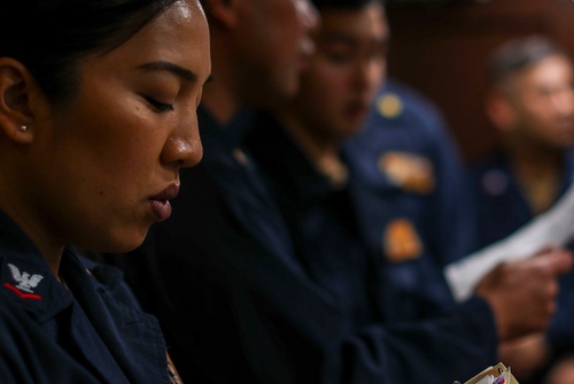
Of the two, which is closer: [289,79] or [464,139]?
[289,79]

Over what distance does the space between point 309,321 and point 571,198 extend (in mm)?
536

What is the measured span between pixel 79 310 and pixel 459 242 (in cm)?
267

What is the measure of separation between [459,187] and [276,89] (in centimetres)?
207

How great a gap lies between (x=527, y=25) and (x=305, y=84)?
2120 mm

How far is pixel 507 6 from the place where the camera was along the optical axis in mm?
4379

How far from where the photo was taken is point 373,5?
267cm

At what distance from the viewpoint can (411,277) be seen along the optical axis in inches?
98.8

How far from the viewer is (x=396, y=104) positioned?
11.6ft

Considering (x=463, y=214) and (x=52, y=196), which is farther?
(x=463, y=214)

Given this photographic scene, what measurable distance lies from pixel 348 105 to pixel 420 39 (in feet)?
6.54

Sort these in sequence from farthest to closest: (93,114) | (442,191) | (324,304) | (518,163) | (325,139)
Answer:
(518,163), (442,191), (325,139), (324,304), (93,114)

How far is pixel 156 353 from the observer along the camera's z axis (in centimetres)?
101

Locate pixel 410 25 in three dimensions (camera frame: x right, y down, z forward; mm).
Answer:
(475, -636, 4422)

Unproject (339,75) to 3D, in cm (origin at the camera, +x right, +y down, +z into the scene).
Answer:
(11, -25, 251)

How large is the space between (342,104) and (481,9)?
2.06 meters

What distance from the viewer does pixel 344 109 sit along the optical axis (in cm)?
251

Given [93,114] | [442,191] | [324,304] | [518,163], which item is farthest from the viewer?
[518,163]

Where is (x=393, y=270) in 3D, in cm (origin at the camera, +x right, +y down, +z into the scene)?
(23, 17, 252)

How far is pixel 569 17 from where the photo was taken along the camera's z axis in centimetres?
431

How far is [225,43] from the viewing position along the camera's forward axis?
1433 millimetres

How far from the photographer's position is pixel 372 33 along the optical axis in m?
2.63

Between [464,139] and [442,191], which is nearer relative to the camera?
[442,191]
